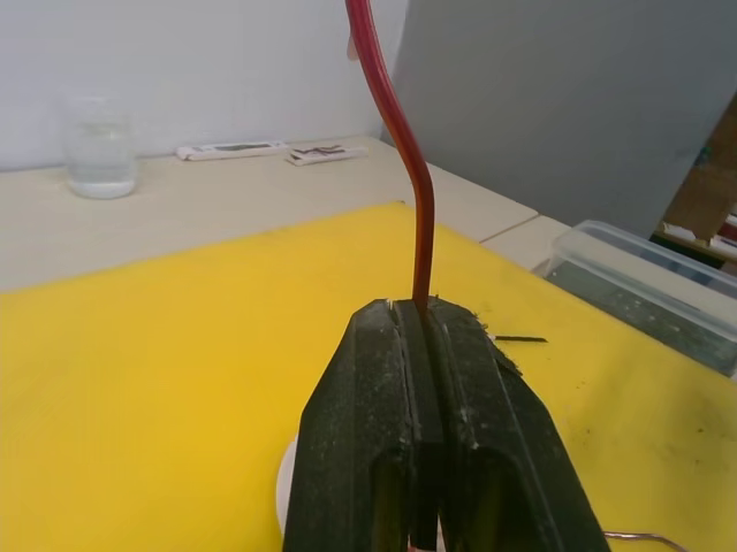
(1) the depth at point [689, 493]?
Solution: Depth: 29.1 centimeters.
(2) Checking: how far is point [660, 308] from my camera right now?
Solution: Point [660, 308] sits about 44.7 centimeters away.
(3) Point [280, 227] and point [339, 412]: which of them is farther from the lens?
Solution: Point [280, 227] is the more distant one.
